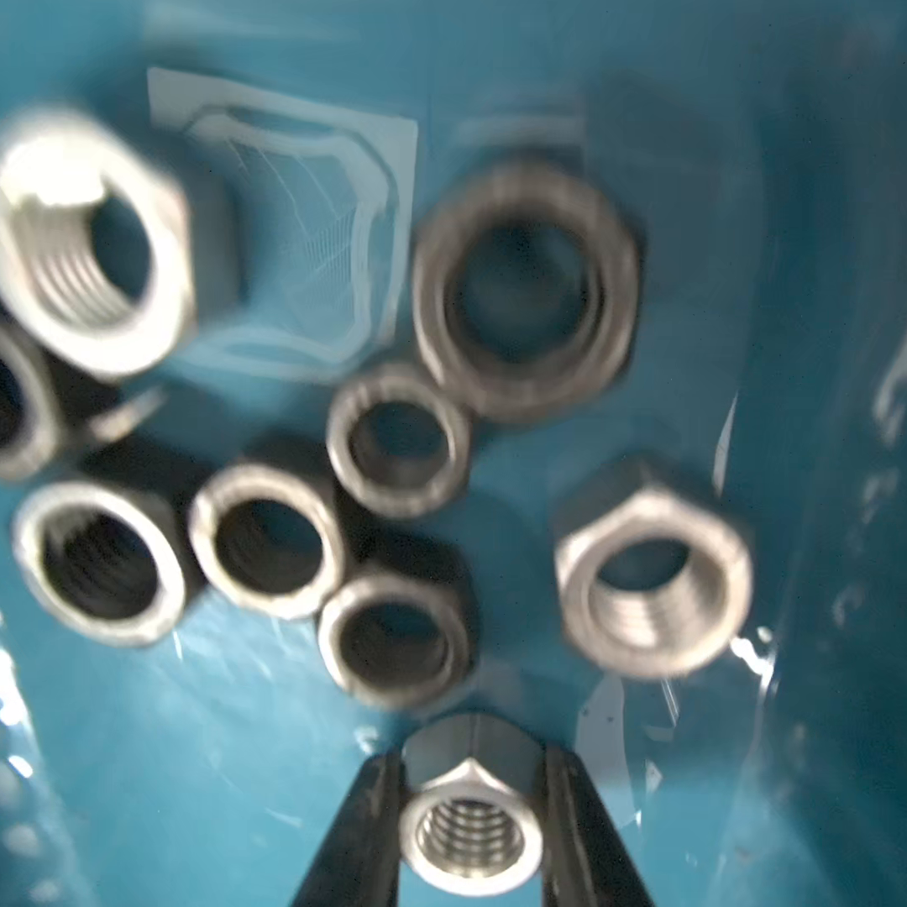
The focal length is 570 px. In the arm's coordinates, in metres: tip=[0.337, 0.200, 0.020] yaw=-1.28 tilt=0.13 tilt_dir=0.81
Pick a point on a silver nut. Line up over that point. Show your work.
Silver nut: at (469, 824)
Where the gripper would land: (483, 786)
Gap right in the picture ≈ -0.002 m
Gap up in the picture ≈ -0.004 m
Picture right, in the arm's axes = (cos(yaw), sin(yaw)) = (cos(-1.28), sin(-1.28)) = (0.287, -0.958)
Picture up, in the arm's axes = (-sin(yaw), cos(yaw)) = (0.958, 0.287)
Move = gap right × picture right + gap up × picture up = -0.002 × (0.287, -0.958) + (-0.004) × (0.958, 0.287) = (-0.004, 0.001) m
New position = tip + move = (0.337, 0.200) + (-0.004, 0.001) = (0.333, 0.201) m
Length of the move = √((-0.004)² + 0.001²) = 0.004 m
Lined up already (within 0.02 m)? 0.004 < 0.02, so yes
